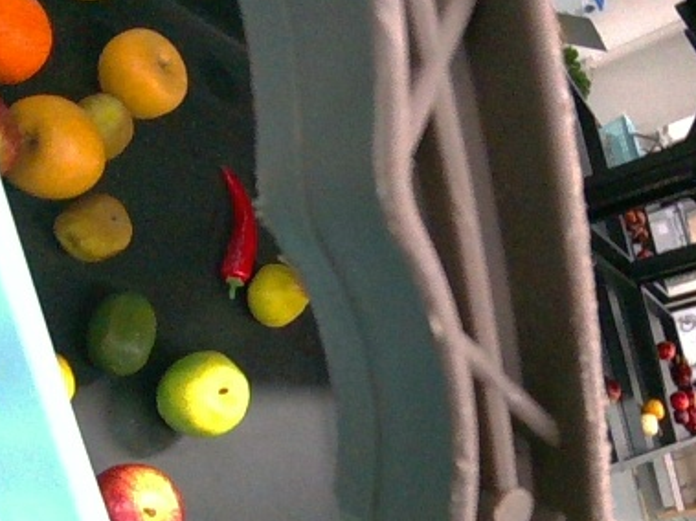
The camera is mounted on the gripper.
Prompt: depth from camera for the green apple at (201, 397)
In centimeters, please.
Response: 64.2 centimeters

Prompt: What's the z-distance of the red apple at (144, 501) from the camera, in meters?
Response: 0.553 meters

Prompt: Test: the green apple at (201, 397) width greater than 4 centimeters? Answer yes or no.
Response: yes

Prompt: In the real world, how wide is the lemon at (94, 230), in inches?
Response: 2.3 inches

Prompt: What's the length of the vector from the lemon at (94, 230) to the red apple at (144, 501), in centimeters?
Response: 22.9 centimeters

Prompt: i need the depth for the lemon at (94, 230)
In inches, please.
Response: 23.8 inches

